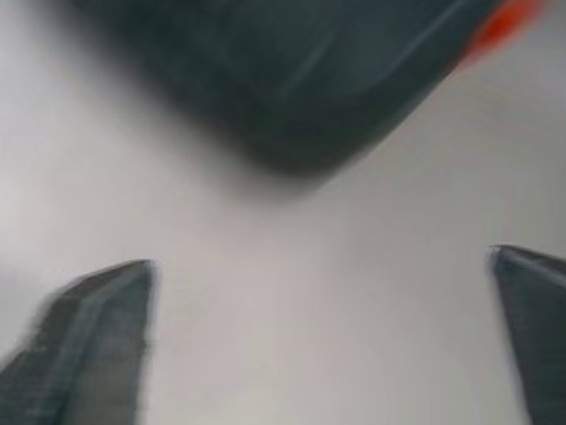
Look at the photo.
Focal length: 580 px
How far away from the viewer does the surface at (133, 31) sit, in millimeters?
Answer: 173 millimeters
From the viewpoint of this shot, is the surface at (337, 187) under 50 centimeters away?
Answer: yes
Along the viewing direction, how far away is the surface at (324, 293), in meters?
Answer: 0.178 meters
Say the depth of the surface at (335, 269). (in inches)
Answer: 7.2 inches
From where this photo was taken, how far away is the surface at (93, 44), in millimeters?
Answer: 175 millimeters
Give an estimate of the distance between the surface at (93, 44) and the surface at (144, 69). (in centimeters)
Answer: 1.7 centimeters
